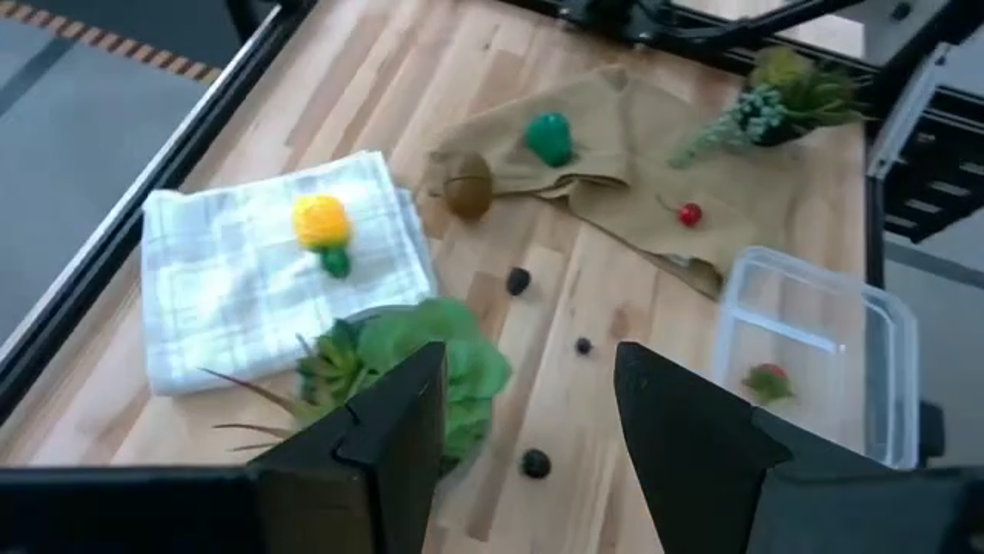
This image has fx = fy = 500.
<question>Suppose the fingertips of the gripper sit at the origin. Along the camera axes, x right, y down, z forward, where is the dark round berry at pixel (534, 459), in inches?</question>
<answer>[0.9, 5.2, 12.2]</answer>
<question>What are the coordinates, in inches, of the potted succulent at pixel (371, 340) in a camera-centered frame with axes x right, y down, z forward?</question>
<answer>[-3.0, 1.4, 12.0]</answer>
